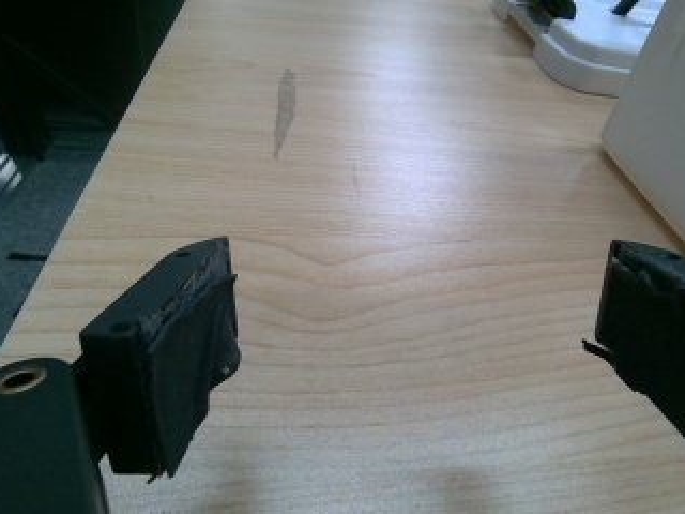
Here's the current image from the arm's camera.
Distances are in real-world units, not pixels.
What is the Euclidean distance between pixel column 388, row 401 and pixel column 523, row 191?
Roughly 130 mm.
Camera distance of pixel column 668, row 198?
That's 206 mm.
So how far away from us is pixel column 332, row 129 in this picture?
It's 234 mm away.
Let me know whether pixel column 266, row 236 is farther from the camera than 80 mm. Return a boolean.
true
